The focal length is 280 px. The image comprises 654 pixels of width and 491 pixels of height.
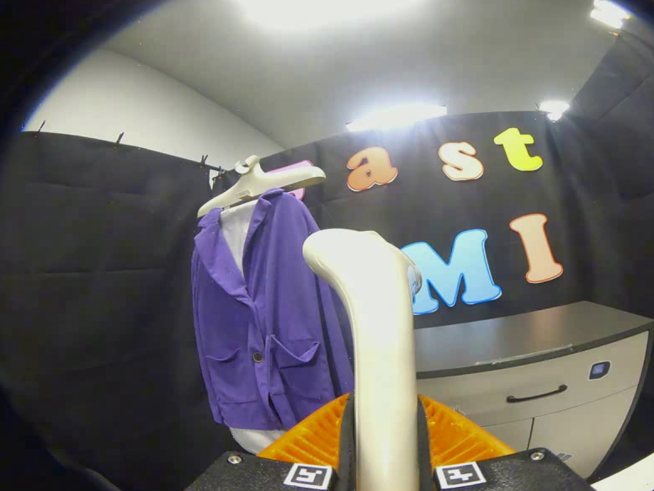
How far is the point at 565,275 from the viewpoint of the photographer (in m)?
0.696

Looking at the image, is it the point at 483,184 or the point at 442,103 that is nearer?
the point at 483,184

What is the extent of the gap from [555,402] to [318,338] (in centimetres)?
46.0

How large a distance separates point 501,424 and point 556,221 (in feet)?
2.781

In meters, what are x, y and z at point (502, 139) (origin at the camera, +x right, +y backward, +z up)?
(0.714, -0.934, 0.561)

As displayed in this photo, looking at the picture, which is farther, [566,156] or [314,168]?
[566,156]

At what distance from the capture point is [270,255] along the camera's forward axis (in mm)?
557

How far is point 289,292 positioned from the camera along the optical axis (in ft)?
1.754

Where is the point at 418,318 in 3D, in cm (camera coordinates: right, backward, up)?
(33.7, -95.1, -31.2)

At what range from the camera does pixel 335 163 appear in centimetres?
130.2

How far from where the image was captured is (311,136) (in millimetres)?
3456

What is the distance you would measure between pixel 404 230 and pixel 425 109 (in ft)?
8.595

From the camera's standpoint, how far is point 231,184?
1494 mm

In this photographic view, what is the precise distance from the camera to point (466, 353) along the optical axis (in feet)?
1.368

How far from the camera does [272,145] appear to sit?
3420 millimetres

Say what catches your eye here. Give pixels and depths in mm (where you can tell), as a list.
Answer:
- garment steamer (375, 368): 113 mm
- purple jacket (266, 318): 509 mm
- white hanger (257, 184)
- white shirt (237, 227): 639 mm

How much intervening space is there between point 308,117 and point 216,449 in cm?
352.1

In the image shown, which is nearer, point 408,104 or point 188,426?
point 188,426
